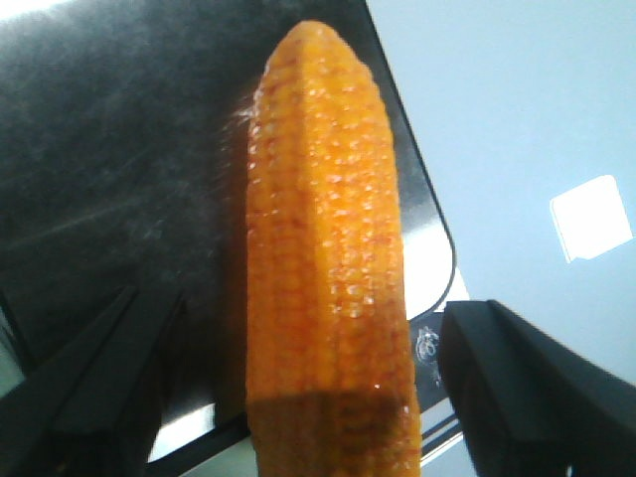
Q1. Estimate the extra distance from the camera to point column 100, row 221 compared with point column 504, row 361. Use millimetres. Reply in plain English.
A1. The depth of point column 100, row 221 minus the depth of point column 504, row 361 comes out to 51 mm.

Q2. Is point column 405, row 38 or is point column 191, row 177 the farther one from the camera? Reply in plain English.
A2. Seen from the camera, of point column 405, row 38 and point column 191, row 177 the further one is point column 405, row 38.

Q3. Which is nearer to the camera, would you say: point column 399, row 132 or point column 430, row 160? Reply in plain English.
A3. Between point column 399, row 132 and point column 430, row 160, the lens is nearest to point column 399, row 132.

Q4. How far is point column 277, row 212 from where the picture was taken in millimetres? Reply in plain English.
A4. Along the camera's viewing axis, point column 277, row 212 is 115 mm out.

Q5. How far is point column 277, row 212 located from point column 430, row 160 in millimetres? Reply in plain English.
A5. The distance separating point column 277, row 212 and point column 430, row 160 is roughly 125 mm.

